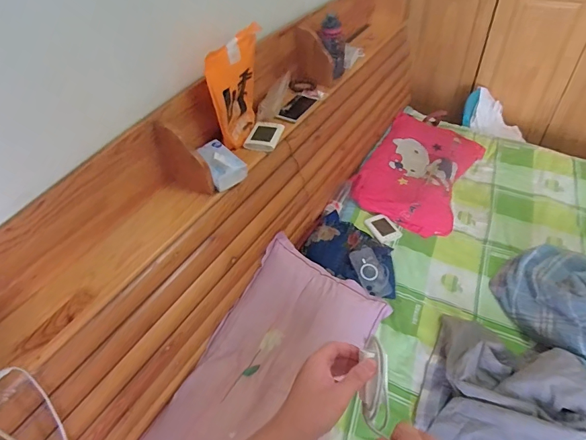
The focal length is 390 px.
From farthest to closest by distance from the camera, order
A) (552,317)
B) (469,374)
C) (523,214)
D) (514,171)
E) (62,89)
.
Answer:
(514,171)
(523,214)
(552,317)
(469,374)
(62,89)

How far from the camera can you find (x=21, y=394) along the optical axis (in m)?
0.700

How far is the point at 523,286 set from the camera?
1174 mm

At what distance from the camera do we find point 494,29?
182.7 centimetres

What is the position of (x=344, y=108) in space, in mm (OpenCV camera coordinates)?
(188, -407, 1436)

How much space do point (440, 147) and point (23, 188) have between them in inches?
58.12

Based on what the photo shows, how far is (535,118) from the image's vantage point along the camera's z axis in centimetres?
200.6

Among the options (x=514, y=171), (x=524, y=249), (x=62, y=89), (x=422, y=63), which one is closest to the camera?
(x=62, y=89)

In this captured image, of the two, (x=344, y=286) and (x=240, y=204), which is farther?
(x=344, y=286)

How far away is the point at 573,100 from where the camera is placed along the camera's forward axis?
181.8cm

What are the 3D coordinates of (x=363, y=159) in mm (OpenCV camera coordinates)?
(294, -255, 1641)

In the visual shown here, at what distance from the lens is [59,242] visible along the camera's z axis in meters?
0.838

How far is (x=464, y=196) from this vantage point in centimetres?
151.4

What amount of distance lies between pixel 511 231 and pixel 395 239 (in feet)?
1.352

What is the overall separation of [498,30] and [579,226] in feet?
3.315

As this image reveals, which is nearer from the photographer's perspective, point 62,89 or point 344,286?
point 62,89

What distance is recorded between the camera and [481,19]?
1818 millimetres

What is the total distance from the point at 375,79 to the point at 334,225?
2.070 feet

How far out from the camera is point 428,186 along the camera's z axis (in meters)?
1.532

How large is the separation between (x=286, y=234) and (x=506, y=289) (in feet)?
2.281

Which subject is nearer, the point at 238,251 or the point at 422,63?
the point at 238,251

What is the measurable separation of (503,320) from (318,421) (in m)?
0.923

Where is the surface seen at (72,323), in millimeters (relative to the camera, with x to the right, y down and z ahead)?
(-432, 203, 770)
